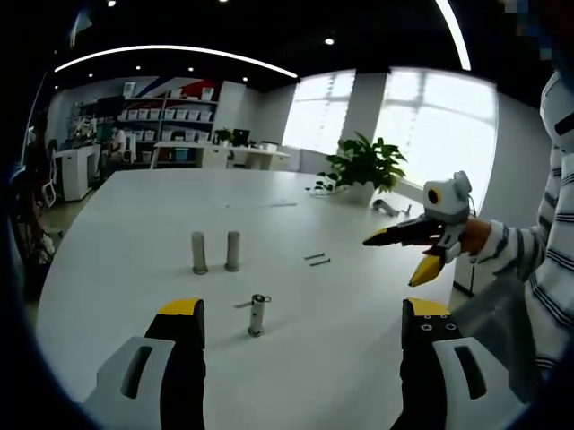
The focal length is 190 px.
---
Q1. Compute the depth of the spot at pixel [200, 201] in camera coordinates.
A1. About 512 mm

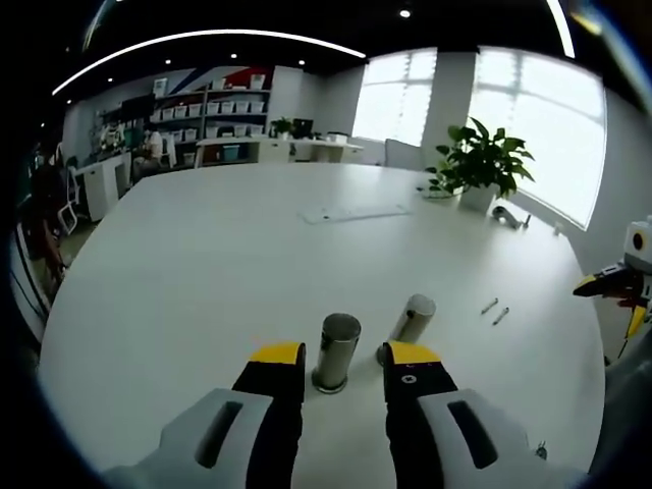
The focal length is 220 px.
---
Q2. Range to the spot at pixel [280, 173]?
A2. About 646 mm

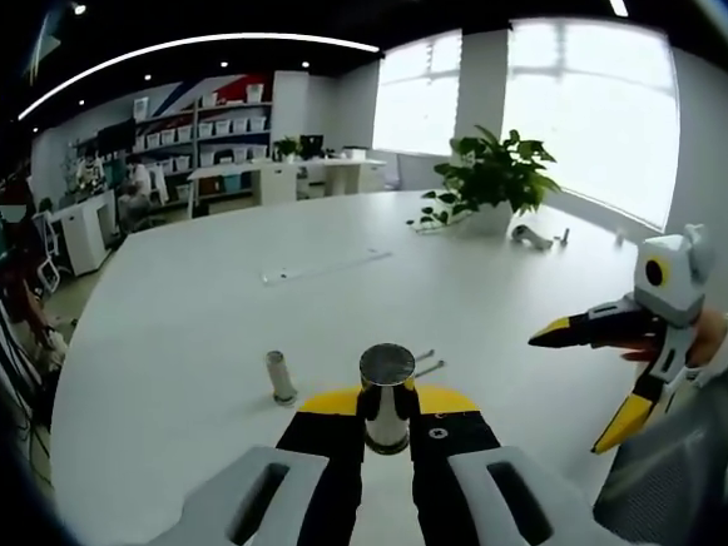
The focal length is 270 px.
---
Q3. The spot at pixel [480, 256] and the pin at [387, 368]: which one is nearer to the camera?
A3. The pin at [387, 368]

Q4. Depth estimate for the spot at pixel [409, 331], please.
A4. About 367 mm

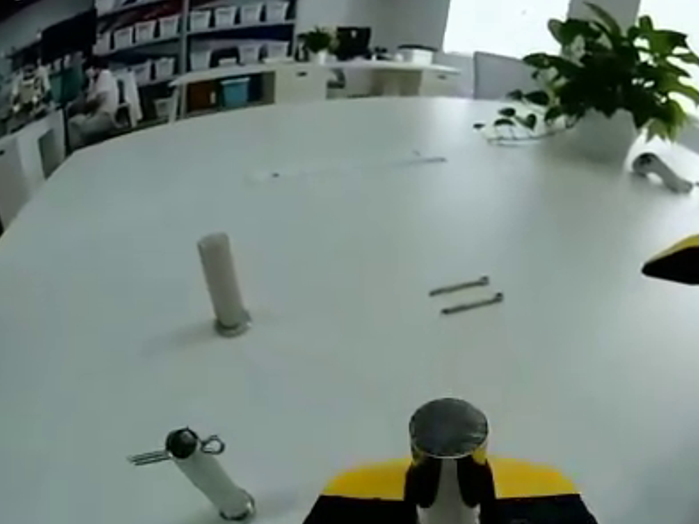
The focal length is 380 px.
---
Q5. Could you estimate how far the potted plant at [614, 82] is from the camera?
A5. About 556 mm

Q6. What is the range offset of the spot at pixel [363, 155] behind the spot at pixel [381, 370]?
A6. About 334 mm

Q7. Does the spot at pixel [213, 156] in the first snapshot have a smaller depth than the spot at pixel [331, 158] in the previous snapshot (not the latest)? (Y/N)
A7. Y

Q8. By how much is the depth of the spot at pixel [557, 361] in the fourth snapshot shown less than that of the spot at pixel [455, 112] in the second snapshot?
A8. 1802 mm

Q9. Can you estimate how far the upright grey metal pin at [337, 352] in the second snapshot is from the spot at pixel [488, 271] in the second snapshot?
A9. About 328 mm

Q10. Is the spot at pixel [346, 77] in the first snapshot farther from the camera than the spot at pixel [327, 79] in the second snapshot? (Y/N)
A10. N

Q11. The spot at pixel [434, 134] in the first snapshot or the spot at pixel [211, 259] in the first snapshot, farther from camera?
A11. The spot at pixel [434, 134] in the first snapshot

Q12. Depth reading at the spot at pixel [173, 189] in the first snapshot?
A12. About 554 mm

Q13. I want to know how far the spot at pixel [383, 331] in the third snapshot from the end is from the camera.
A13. About 182 mm

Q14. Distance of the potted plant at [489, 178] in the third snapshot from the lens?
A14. About 712 mm

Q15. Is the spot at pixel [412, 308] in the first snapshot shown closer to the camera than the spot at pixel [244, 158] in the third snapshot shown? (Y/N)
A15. Y

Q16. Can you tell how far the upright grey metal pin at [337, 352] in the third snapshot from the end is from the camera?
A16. About 102 mm

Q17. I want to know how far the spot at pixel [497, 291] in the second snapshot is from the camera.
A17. About 259 mm

